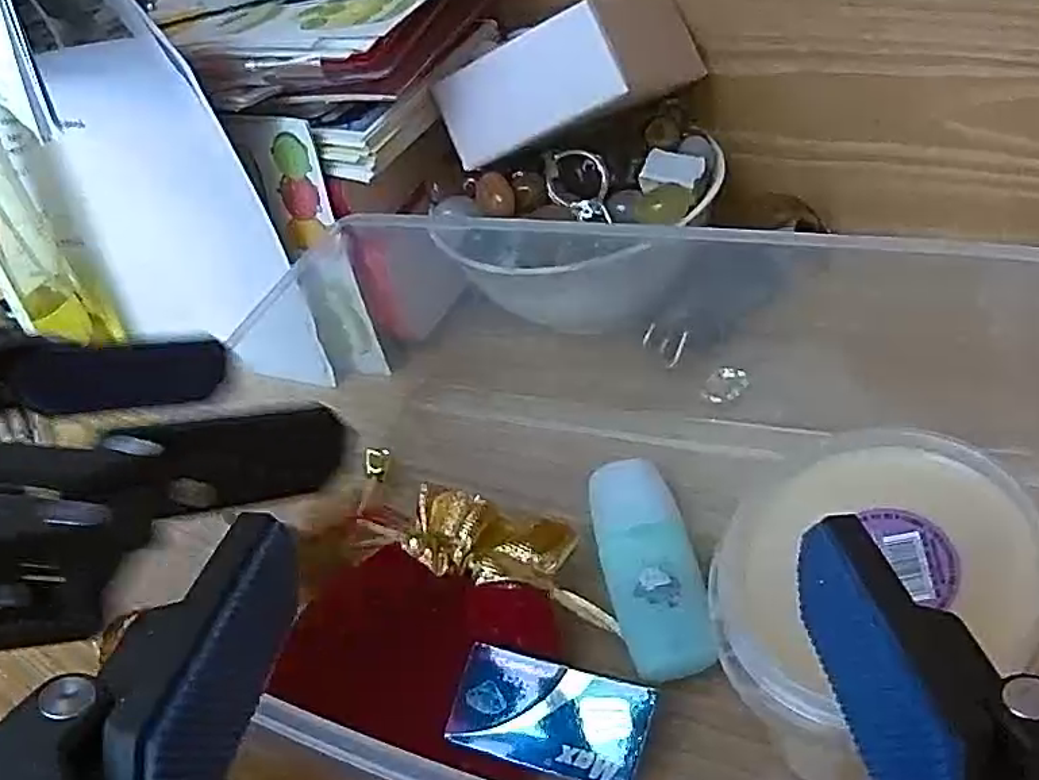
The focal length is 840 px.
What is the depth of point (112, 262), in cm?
35.2
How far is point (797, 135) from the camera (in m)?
0.314
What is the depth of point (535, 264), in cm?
26.3
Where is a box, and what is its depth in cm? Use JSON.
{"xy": [597, 57], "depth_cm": 25.2}
